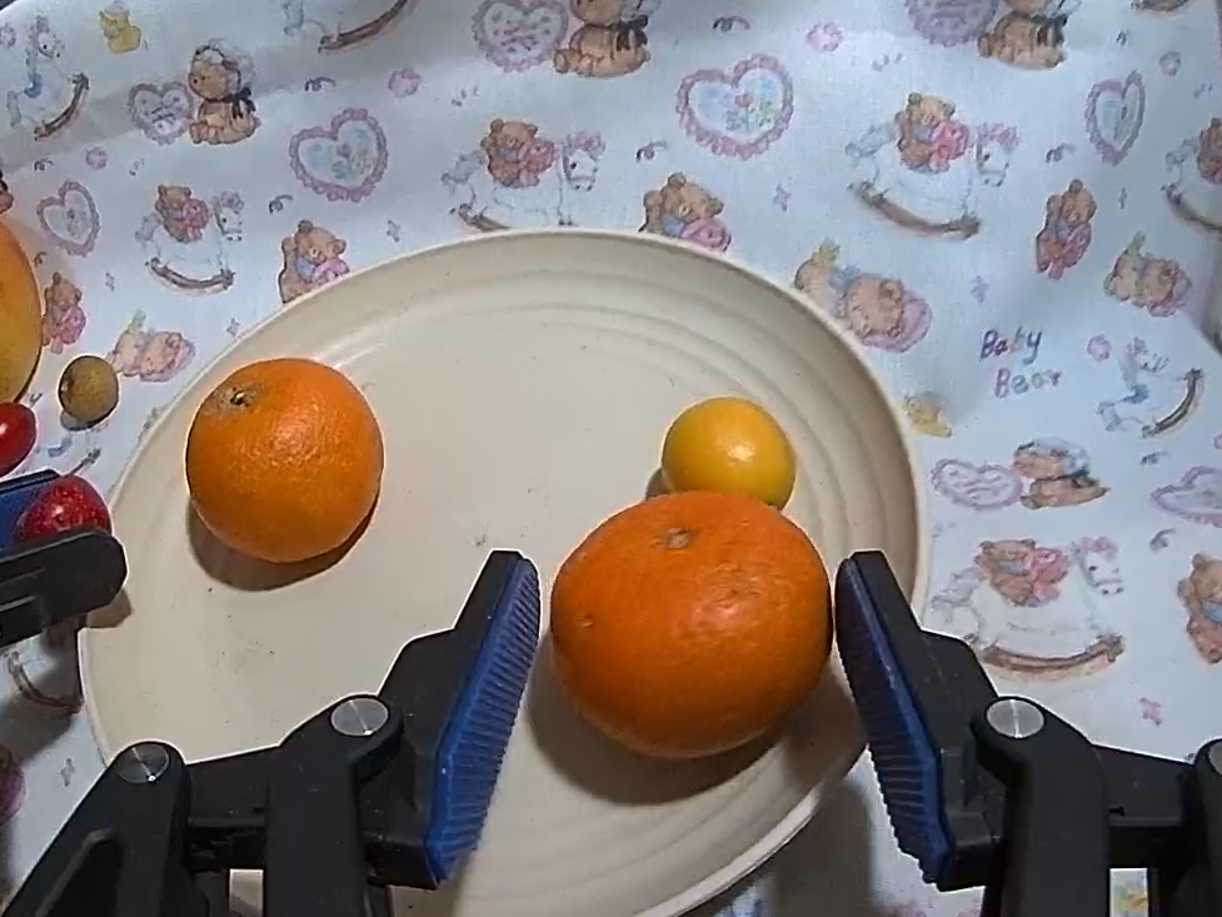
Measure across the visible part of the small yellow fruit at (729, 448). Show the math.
Actual size: about 2.8 cm
Edges: (665, 438), (795, 459)
Size in the image = sqrt((795 - 665)^2 + (459 - 438)^2) = 132 px
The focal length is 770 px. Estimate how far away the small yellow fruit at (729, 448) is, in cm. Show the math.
Distance = focal length * actual size / size in the image = 770 * 2.8 / 132 = 16.3 cm
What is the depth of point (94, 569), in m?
0.122
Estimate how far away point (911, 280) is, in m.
0.234
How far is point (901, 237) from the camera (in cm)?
23.1
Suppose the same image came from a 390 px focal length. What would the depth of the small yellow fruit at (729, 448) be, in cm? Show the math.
Distance = focal length * actual size / size in the image = 390 * 2.8 / 132 = 8.3 cm
